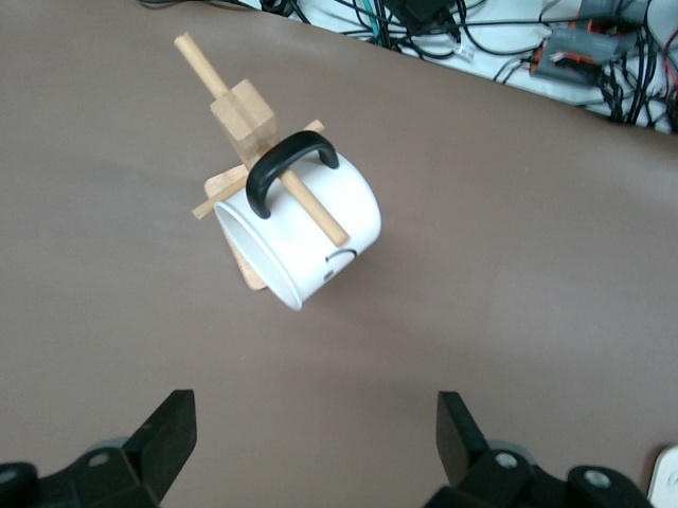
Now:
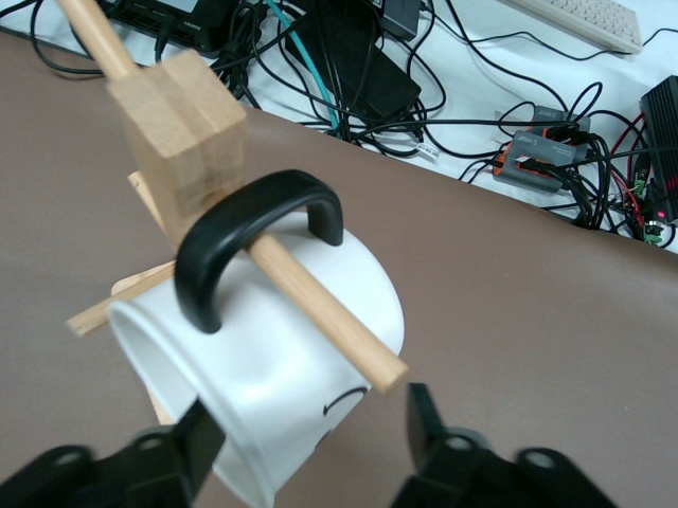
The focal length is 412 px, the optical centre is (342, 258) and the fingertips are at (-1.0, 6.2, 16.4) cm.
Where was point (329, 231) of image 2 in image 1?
[330, 161]
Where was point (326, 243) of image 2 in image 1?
[329, 167]
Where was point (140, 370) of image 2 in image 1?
[231, 237]
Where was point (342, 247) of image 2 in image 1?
[339, 169]
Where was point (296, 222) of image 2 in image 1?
[312, 155]
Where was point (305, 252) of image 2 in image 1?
[313, 175]
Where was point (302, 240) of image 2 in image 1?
[314, 166]
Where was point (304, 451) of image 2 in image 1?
[317, 280]
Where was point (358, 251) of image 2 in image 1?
[349, 170]
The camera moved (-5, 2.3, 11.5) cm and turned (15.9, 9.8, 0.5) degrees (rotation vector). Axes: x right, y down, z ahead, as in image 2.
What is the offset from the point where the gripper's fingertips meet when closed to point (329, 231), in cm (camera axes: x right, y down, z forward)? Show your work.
In image 1: (330, 161)
Lens distortion: small
Corrected for the turn = (330, 161) rotated by (-15.9, -9.8, -0.5) degrees = (259, 277)
Disparity in x = 259 - 329 = -70 px
Pixels from centre = 259 - 342 = -83 px
Depth = (focal length * move right - pixels from centre * move ahead) / disparity = (412 * (-5) - (-83) * 11.5) / (-70) = (-2060 - (-954.5)) / (-70) = -1105.5 / (-70) = 15.8 cm
Right of the camera = (x - centre x) * depth / focal length = (329 - 342) * 15.8 / 412 = -0.5 cm
Down from the camera = (y - centre y) * depth / focal length = (231 - 258) * 15.8 / 412 = -1.0 cm
Offset = (right, down, depth) - fingertips = (-0.5, -1.0, 15.8) - (-1.0, 6.2, 16.4) = (0.5, -7.2, -0.6) cm
Is that point where the fingertips would close? no
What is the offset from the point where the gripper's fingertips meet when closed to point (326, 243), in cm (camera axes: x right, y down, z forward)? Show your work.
In image 1: (329, 167)
Lens distortion: small
Corrected for the turn = (329, 167) rotated by (-15.9, -9.8, -0.5) degrees = (258, 283)
Disparity in x = 258 - 326 = -68 px
Pixels from centre = 258 - 342 = -84 px
Depth = (focal length * move right - pixels from centre * move ahead) / disparity = (412 * (-5) - (-84) * 11.5) / (-68) = (-2060 - (-966)) / (-68) = -1094 / (-68) = 16.1 cm
Right of the camera = (x - centre x) * depth / focal length = (326 - 342) * 16.1 / 412 = -0.6 cm
Down from the camera = (y - centre y) * depth / focal length = (243 - 258) * 16.1 / 412 = -0.6 cm
Offset = (right, down, depth) - fingertips = (-0.6, -0.6, 16.1) - (-1.0, 6.2, 16.4) = (0.4, -6.8, -0.3) cm
Is that point where the fingertips would close? no
